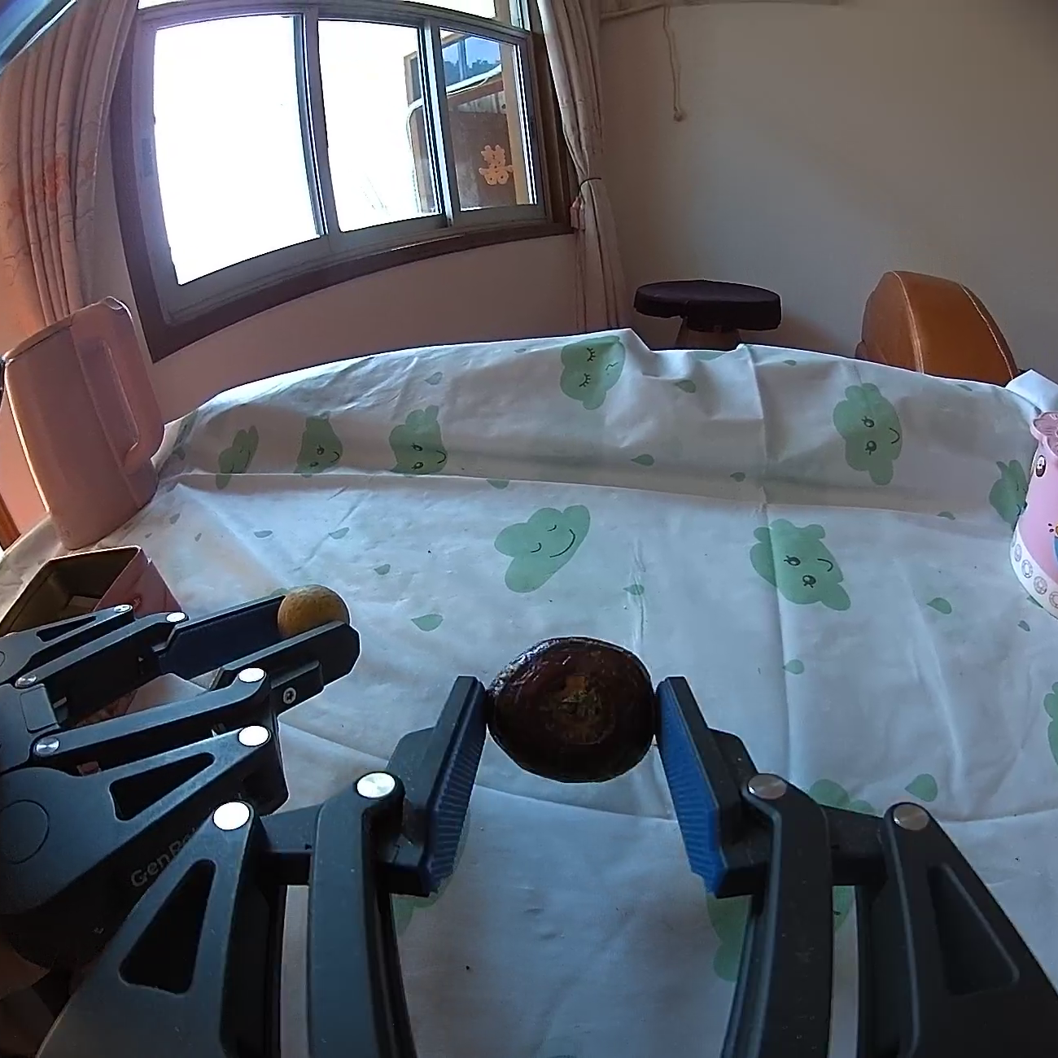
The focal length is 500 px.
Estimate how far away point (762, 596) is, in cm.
20.2
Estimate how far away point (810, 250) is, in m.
1.699
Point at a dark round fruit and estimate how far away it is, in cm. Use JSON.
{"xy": [571, 710], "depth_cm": 11.3}
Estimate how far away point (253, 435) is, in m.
0.356
